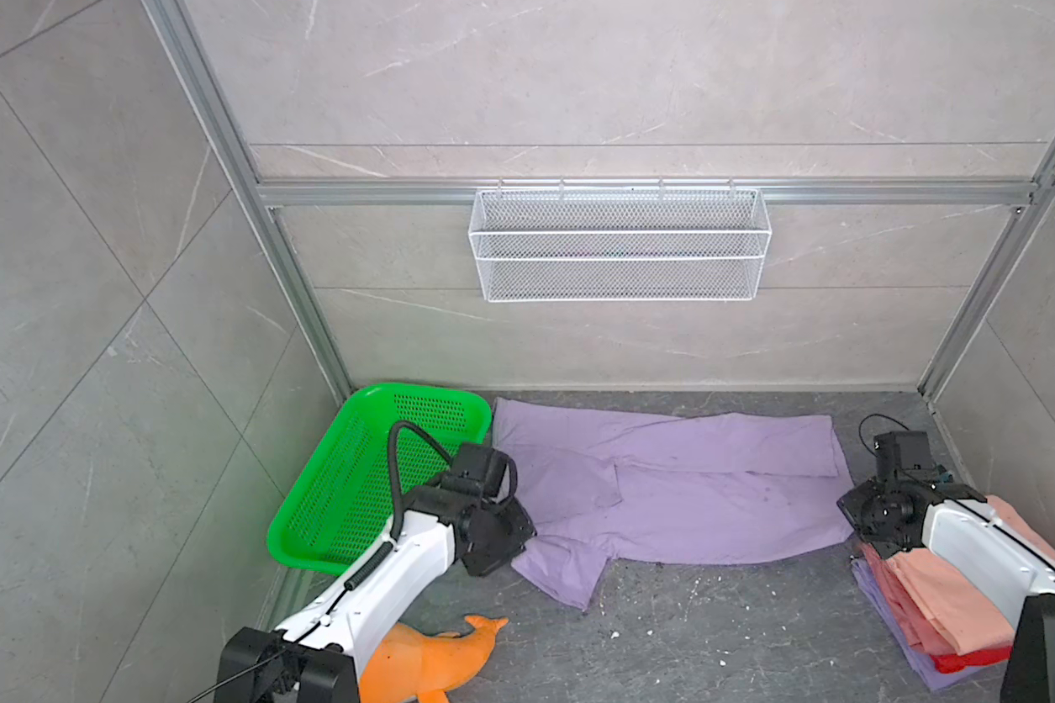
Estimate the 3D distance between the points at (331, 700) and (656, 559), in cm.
62.6
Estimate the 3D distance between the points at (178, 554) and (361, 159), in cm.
60.9
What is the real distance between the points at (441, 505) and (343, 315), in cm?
67.0
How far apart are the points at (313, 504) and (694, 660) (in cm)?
64.9
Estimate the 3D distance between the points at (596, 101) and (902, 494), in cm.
65.1
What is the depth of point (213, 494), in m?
0.868
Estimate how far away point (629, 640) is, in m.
0.905
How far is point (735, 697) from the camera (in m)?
0.857
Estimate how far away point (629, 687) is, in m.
0.862
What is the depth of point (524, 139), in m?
0.883
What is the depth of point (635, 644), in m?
0.901
